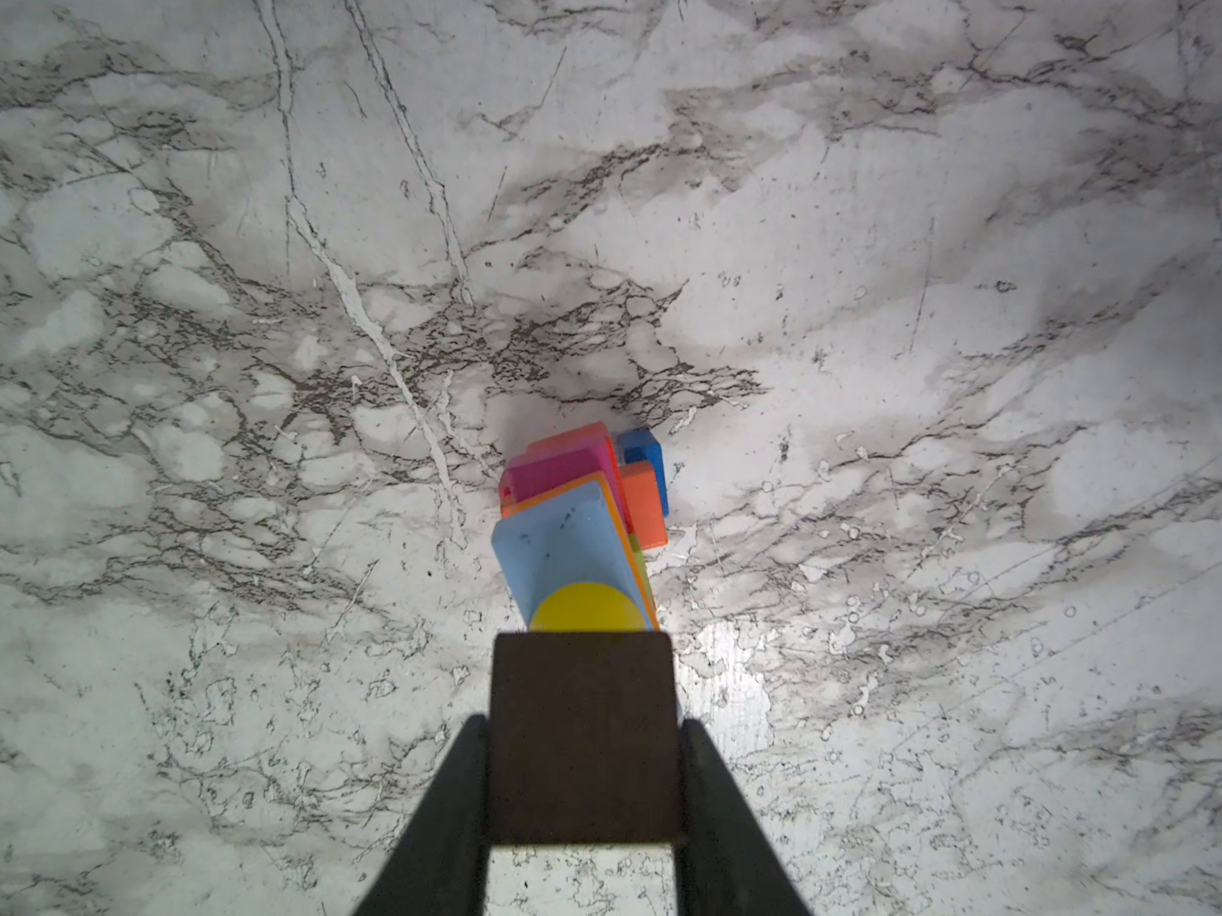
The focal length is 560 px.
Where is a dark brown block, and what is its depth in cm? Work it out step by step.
Position in the image: (582, 690)
Endpoints: (489, 738), (677, 736)
Span in the image = sqrt((677 - 489)^2 + (738 - 736)^2) = 188 px
True span: about 2.9 cm
Depth = focal length * true span / span in the image = 560 * 2.9 / 188 = 8.6 cm
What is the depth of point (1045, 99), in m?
0.23
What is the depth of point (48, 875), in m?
0.28
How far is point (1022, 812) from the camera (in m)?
0.29
